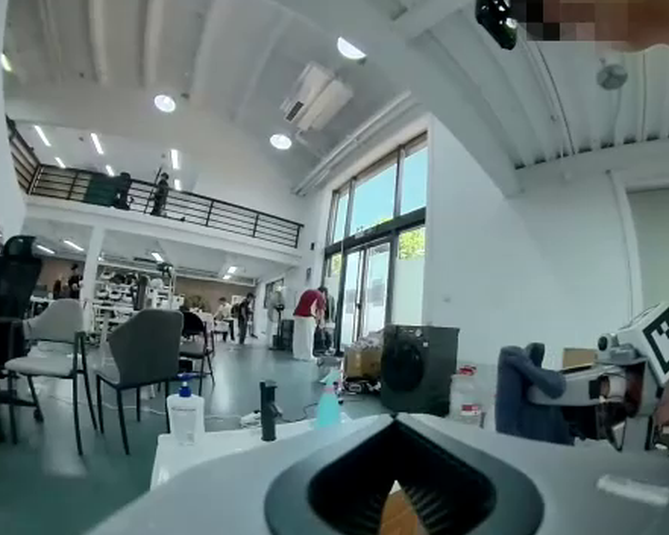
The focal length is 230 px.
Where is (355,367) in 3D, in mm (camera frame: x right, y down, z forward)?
(245, 1307, 2805)

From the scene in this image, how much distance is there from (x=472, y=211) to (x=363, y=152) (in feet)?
11.078

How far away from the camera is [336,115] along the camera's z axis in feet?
16.039

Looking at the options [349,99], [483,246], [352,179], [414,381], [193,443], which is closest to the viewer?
[193,443]

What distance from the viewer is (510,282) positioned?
1920mm

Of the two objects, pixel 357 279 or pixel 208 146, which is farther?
pixel 208 146

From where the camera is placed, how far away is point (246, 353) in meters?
4.542

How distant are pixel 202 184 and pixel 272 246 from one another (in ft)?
8.404

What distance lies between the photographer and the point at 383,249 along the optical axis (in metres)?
4.301

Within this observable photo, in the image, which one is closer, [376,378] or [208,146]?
[376,378]

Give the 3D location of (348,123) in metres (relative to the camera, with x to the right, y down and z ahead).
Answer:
(0.195, -3.367, 5.054)

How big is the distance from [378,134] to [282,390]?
5.050m

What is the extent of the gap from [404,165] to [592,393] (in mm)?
4902

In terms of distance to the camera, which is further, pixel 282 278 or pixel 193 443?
pixel 282 278

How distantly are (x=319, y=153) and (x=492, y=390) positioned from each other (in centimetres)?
629.2

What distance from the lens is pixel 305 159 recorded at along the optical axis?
22.071 feet

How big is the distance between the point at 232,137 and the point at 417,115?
5.060 m

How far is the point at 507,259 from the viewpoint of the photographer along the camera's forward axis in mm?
2000

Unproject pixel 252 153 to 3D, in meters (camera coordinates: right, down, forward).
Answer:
(-2.451, -3.320, 6.561)

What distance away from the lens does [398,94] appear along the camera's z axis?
366.8 centimetres

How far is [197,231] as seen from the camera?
560.2 cm

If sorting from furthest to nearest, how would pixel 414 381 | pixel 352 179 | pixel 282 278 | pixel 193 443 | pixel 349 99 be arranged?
pixel 282 278
pixel 352 179
pixel 349 99
pixel 414 381
pixel 193 443

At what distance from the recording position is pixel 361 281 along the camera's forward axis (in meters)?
4.580
